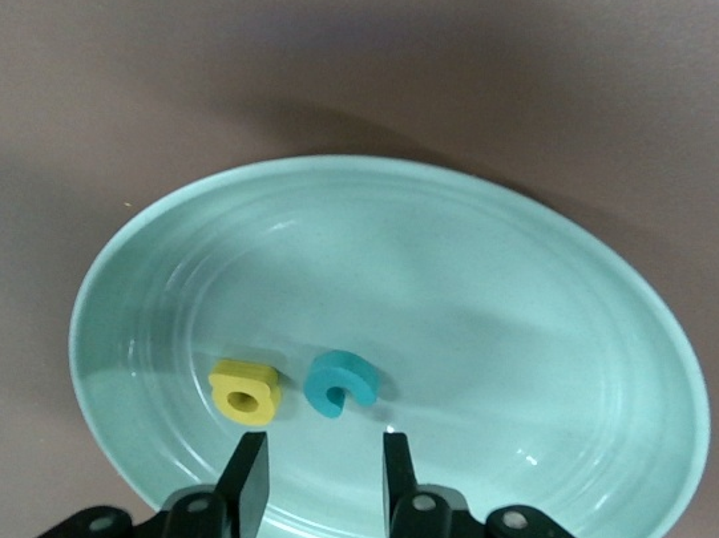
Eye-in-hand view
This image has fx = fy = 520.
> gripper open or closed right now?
Open, jaws apart
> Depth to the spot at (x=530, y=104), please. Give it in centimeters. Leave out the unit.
12.7
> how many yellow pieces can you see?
There is one yellow piece.
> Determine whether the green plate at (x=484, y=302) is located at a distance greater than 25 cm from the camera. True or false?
false
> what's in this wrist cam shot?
A pale green oval dish on a brownish surface holds a chunky yellow piece with a hole and a teal C-shaped piece, with two black gripper fingers at the bottom edge.
